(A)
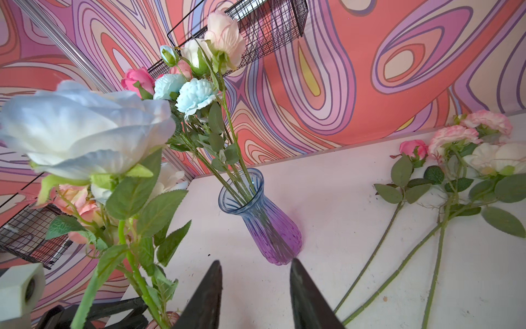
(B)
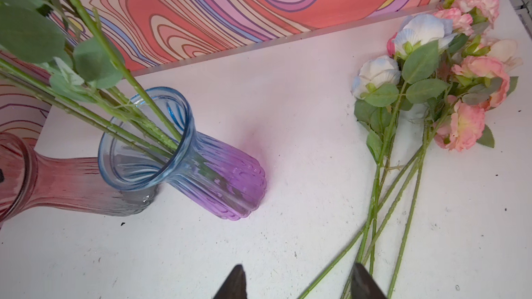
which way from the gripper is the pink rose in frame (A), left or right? Left
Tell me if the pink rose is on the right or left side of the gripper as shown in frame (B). Right
